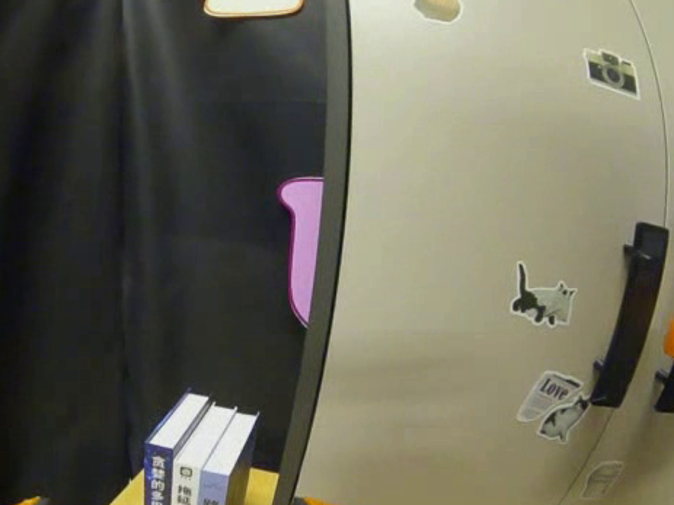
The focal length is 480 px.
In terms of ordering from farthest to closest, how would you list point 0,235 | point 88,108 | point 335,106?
point 88,108, point 0,235, point 335,106

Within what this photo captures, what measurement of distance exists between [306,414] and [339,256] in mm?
144

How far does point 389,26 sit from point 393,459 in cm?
37.6

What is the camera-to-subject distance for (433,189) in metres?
0.322

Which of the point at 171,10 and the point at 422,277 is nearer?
the point at 422,277

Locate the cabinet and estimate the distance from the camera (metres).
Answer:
[478, 213], 0.321 metres

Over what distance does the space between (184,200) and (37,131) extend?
0.316m

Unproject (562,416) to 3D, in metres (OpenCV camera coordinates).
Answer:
(0.200, 0.138, 0.334)

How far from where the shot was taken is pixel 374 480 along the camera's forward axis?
1.172ft

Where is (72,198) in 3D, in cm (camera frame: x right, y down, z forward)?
(-42.1, -11.0, 66.3)

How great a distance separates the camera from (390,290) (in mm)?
333

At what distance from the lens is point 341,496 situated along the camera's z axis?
36.4cm

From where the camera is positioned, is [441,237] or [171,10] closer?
[441,237]

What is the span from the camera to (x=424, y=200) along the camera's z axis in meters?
0.323

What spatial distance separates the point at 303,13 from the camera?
0.765m

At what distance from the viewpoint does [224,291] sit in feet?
2.752

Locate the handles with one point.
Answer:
[631,315]

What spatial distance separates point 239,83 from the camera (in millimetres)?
787

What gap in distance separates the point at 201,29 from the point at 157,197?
385 mm
